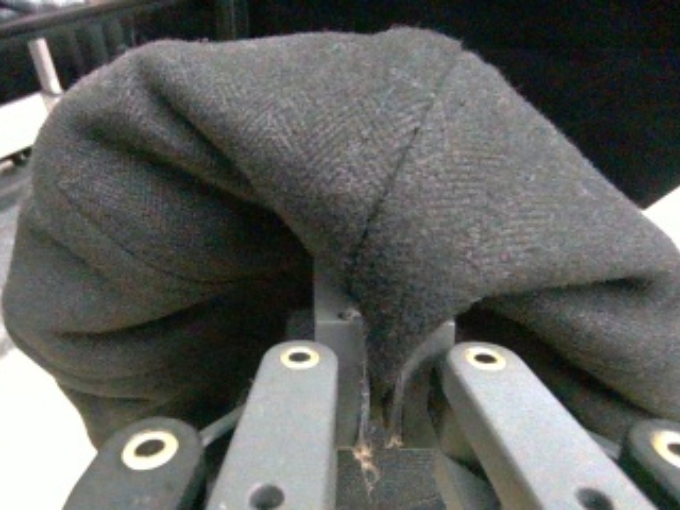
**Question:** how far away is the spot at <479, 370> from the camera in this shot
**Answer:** 7.4 centimeters

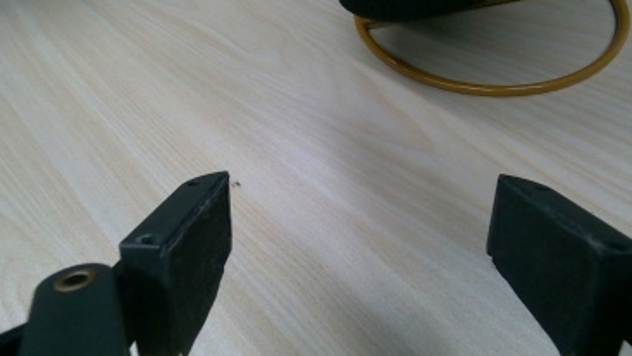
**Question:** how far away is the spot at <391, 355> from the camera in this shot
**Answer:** 13.2 centimeters

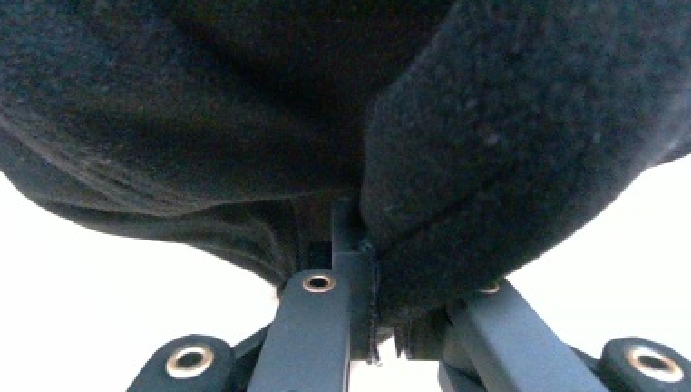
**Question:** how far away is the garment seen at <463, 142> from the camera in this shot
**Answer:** 6.0 centimeters

